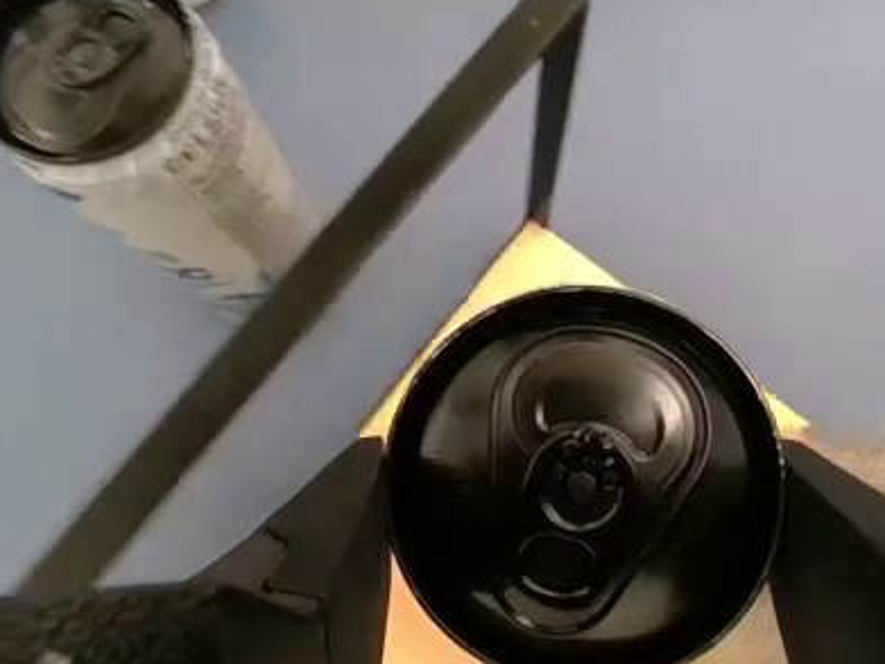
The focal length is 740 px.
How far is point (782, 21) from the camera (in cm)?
35.2
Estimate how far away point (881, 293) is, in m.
0.326
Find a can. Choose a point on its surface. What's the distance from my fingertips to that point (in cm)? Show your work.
Where the fingertips would meet: at (586, 479), depth: about 10.9 cm
Can: at (105, 91), depth: about 17.2 cm
Ahead = object depth - fingertip depth = 17.2 - 10.9 = 6.3 cm
Right of the fingertips: about -10.8 cm
Down from the fingertips: about -8.1 cm
Straight-line distance = sqrt(ahead^2 + right^2 + down^2) = sqrt(6.3^2 + (-10.8)^2 + (-8.1)^2) = 14.9 cm
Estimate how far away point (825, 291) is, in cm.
32.5
